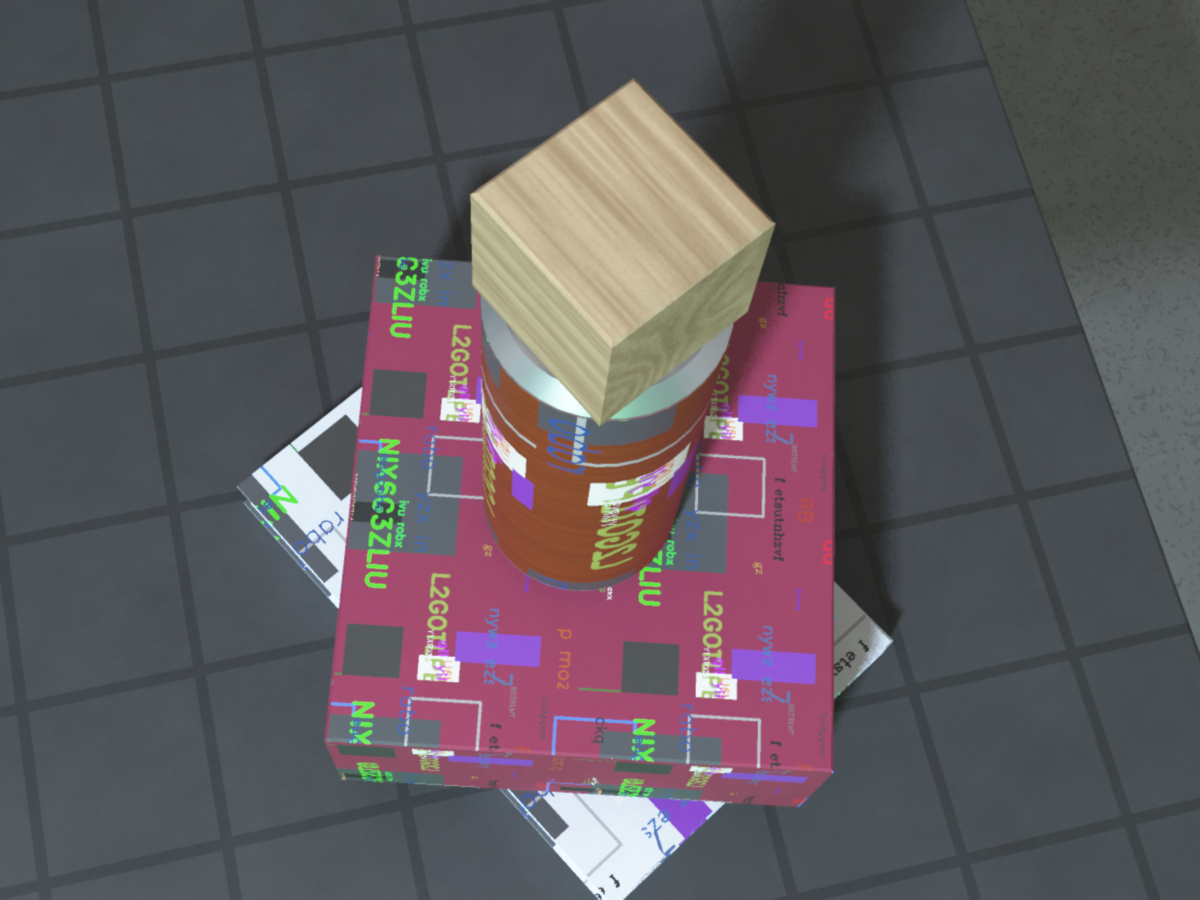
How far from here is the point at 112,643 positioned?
0.542 meters

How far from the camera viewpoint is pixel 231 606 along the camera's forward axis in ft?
1.798

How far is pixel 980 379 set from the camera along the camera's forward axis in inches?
23.23

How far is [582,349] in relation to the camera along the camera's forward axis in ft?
1.080

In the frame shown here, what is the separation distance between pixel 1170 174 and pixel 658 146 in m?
1.499

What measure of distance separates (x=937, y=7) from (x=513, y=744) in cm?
33.2

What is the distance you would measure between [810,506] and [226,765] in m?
0.193

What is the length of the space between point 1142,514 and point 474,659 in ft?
0.783

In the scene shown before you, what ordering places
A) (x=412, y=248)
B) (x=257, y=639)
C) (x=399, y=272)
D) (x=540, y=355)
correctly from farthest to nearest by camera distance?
(x=412, y=248), (x=257, y=639), (x=399, y=272), (x=540, y=355)

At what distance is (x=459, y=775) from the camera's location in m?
0.499

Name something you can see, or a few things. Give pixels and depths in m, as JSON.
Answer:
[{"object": "box", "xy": [622, 658], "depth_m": 0.473}]

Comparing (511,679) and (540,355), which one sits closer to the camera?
(540,355)

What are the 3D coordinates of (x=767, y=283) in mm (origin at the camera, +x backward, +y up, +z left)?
(-515, 49, -49)

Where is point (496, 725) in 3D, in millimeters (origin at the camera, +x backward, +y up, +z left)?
(-465, -73, 27)

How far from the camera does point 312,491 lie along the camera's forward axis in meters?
0.546

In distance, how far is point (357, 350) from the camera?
1.906 ft

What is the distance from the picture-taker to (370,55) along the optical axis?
0.621 meters

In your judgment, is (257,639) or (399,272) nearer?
(399,272)
